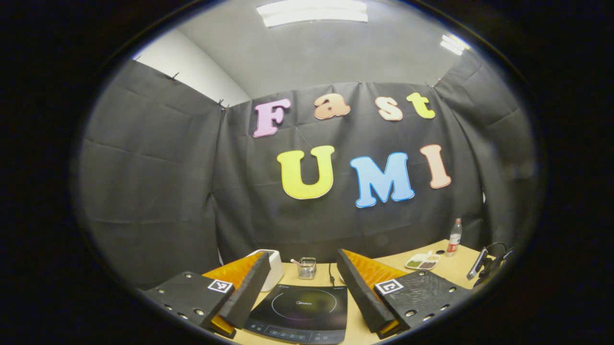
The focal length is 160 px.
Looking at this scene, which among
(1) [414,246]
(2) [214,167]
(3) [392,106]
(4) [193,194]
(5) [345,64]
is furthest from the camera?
(5) [345,64]

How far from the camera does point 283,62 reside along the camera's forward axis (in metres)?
1.748

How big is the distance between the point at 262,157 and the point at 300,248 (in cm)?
70.0

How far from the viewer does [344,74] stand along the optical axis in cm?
200.8

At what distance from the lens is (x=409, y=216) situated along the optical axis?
743 millimetres

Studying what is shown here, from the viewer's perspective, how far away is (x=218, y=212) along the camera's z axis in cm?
94.0

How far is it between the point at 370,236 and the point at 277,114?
1121 mm

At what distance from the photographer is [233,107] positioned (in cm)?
119.6

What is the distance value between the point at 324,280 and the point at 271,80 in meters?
2.987

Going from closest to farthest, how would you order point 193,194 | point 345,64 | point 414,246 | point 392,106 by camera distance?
1. point 414,246
2. point 193,194
3. point 392,106
4. point 345,64

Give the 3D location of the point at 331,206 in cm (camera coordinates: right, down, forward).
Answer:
(13.8, 20.3, 85.5)

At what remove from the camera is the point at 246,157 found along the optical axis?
1003 mm

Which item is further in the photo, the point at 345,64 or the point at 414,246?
the point at 345,64

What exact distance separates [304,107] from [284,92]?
0.315 metres

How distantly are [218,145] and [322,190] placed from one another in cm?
90.3

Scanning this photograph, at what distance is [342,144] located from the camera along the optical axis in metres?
0.911

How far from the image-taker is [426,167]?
0.771 meters

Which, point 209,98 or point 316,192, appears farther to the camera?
point 209,98

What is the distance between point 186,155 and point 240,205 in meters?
0.561

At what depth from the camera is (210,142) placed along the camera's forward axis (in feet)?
3.398

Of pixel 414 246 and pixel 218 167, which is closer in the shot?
pixel 414 246

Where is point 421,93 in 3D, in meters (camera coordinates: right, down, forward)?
(1.017, -0.822, 0.876)

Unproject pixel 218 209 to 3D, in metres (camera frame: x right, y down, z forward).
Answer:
(-0.637, 0.278, 0.946)
